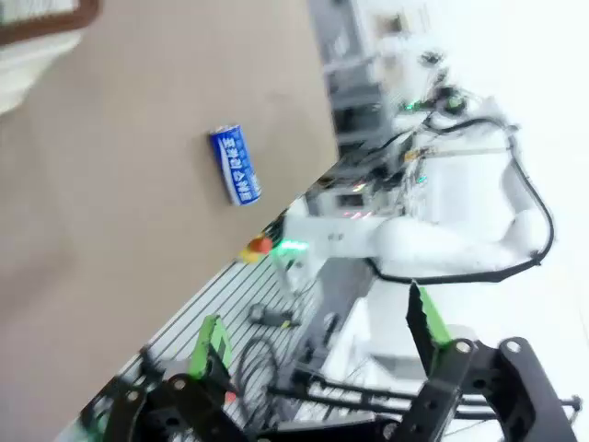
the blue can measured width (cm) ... 5.1
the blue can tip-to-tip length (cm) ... 13.3
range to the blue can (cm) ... 52.6
